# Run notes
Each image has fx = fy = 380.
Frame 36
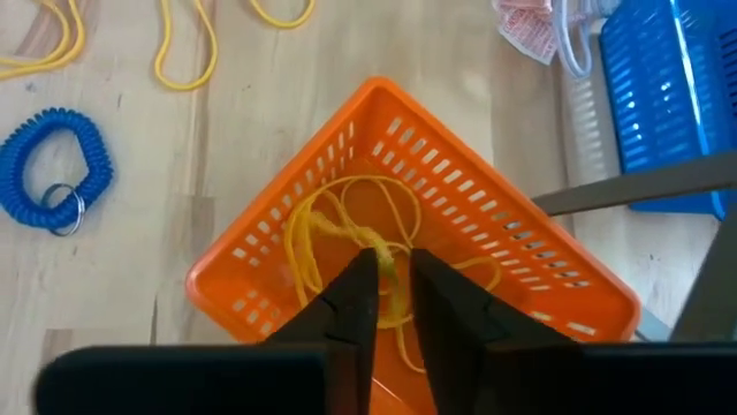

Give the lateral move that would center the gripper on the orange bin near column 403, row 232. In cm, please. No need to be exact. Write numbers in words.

Right: one centimetre

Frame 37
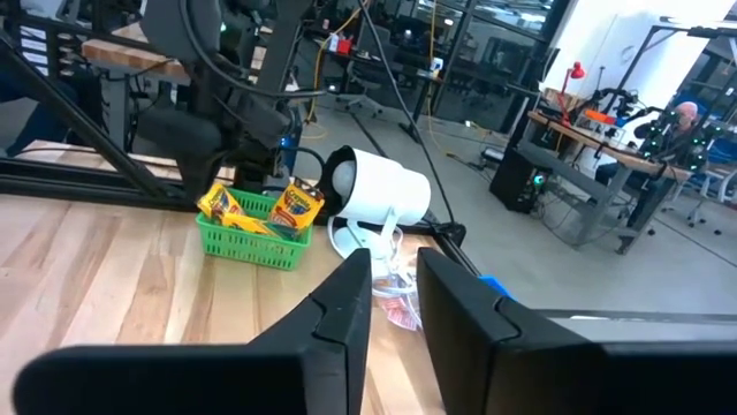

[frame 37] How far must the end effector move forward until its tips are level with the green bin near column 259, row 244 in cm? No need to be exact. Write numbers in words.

Thirty-six centimetres

